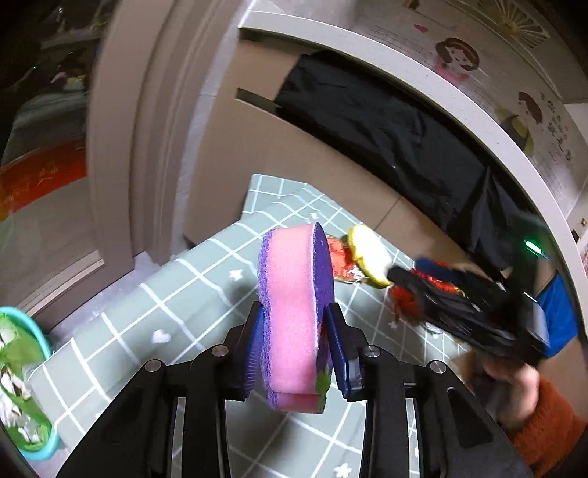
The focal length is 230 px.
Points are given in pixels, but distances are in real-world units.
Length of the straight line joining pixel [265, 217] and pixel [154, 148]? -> approx 400 millimetres
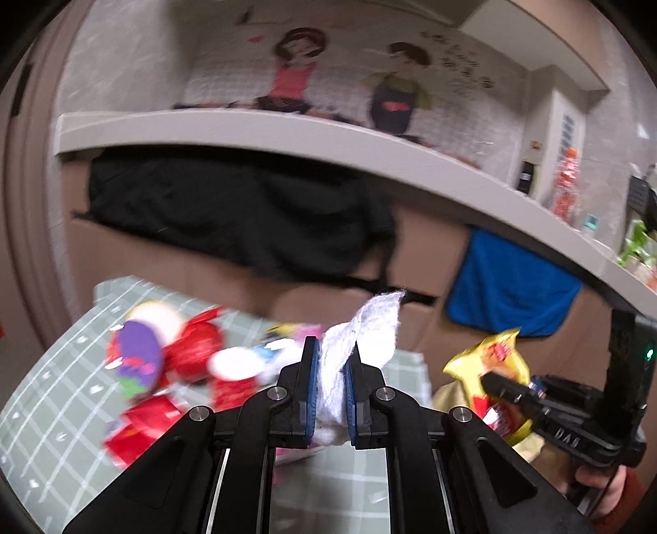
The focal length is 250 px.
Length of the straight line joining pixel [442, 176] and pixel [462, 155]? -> approx 680 millimetres
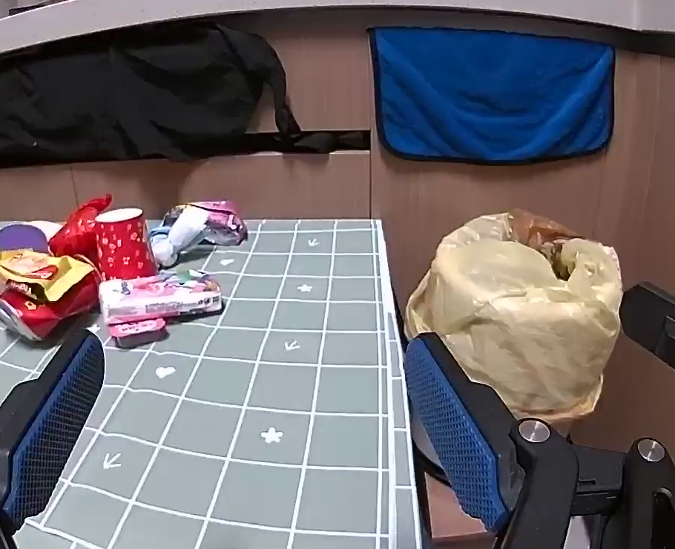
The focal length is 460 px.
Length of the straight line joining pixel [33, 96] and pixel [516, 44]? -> approx 684 millimetres
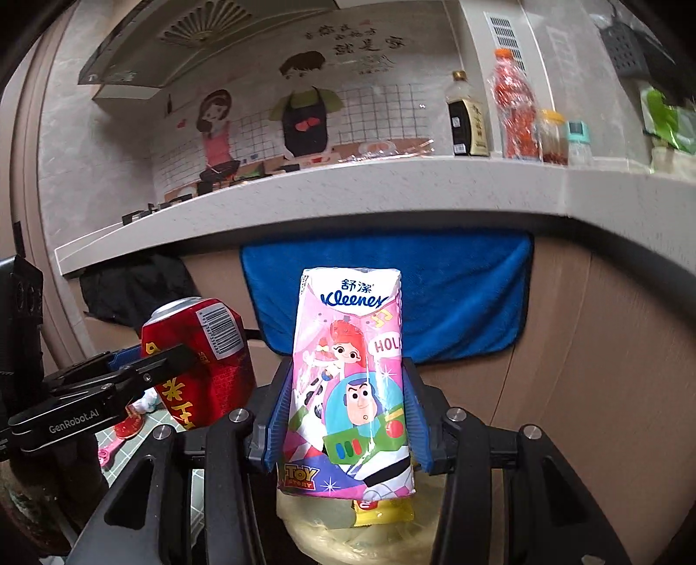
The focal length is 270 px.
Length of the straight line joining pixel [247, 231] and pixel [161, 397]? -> approx 236 millimetres
